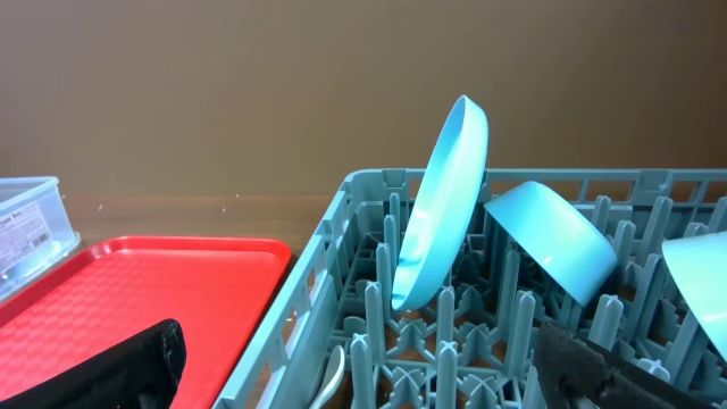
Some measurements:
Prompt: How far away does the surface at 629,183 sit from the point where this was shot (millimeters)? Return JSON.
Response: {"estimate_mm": 443}

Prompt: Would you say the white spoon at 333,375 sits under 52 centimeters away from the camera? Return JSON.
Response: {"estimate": true}

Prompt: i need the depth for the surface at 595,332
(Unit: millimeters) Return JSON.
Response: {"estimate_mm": 248}

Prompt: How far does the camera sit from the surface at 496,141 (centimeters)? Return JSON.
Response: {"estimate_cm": 55.8}

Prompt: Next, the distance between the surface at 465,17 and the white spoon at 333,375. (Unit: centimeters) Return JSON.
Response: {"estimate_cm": 46.9}

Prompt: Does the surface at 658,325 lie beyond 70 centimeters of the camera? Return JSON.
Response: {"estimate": false}

